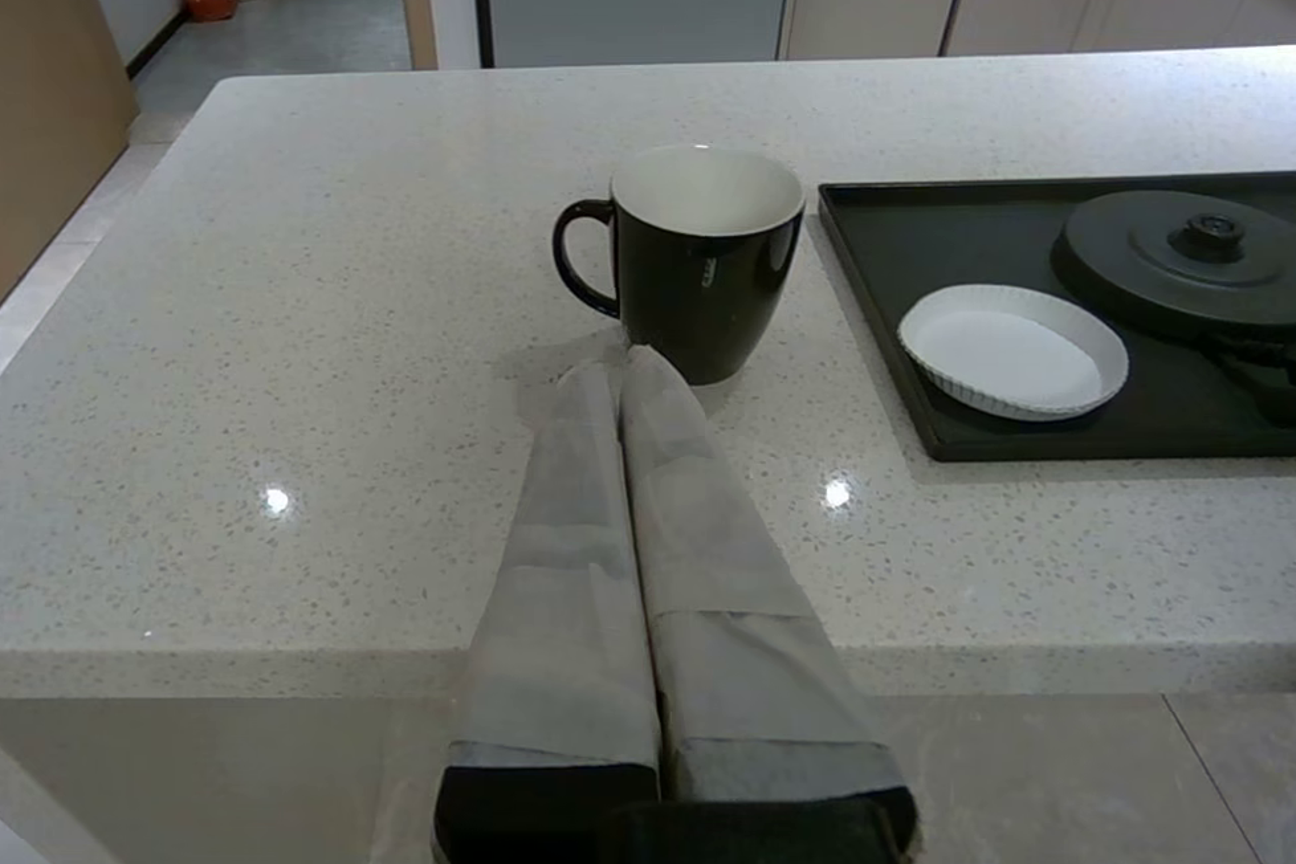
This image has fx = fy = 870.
<question>Is the mug's width under 6.5 centimeters? Format: JSON</question>
<answer>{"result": false}</answer>
